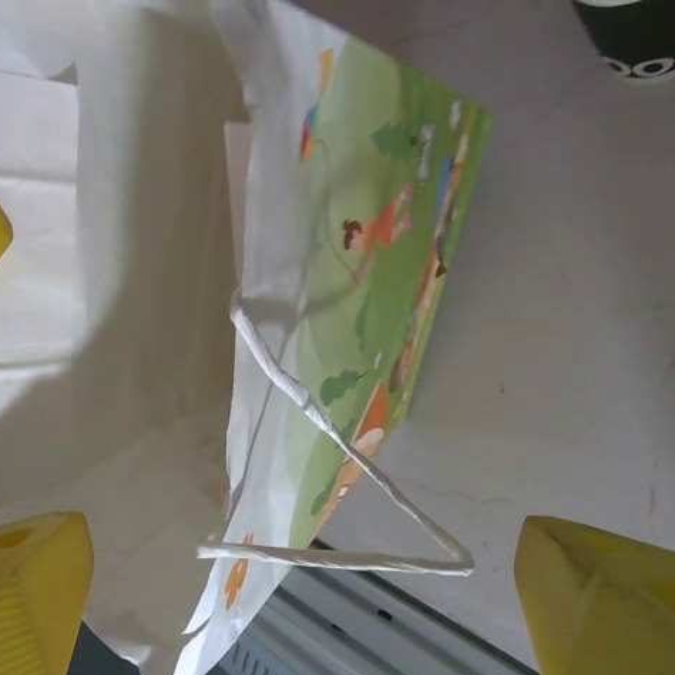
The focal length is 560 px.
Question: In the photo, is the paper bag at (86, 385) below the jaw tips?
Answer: no

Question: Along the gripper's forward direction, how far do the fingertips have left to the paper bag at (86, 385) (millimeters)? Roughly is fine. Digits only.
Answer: 140

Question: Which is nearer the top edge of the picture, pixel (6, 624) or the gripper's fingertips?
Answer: the gripper's fingertips

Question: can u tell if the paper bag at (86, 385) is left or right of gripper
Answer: left

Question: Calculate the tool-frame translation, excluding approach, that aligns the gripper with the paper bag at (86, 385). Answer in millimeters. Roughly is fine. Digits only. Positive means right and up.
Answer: [-95, -54]

